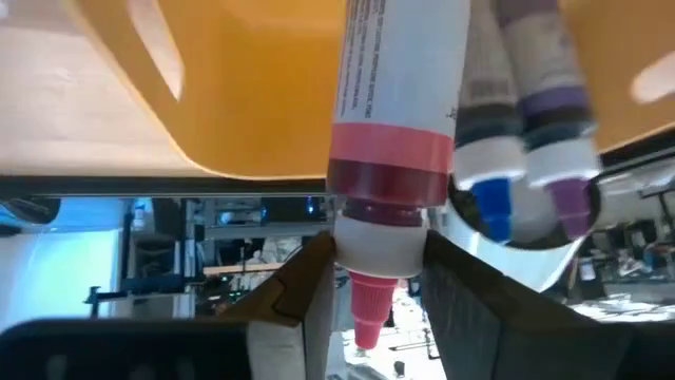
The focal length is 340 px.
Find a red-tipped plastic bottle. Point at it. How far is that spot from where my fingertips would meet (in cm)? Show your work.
Where the fingertips would meet: pixel (370, 247), depth ≈ 10.9 cm
Red-tipped plastic bottle: pixel (404, 35), depth ≈ 8.9 cm
Ahead = object depth − fingertip depth = 8.9 − 10.9 = -2.0 cm
Right of the fingertips ≈ 0.7 cm
Down from the fingertips ≈ -5.9 cm
Distance = √(ahead² + right² + down²) = √((-2.0)² + 0.7² + (-5.9)²) = 6.3 cm
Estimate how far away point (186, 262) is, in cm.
296.4
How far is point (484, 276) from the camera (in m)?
0.069
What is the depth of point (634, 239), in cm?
388.4
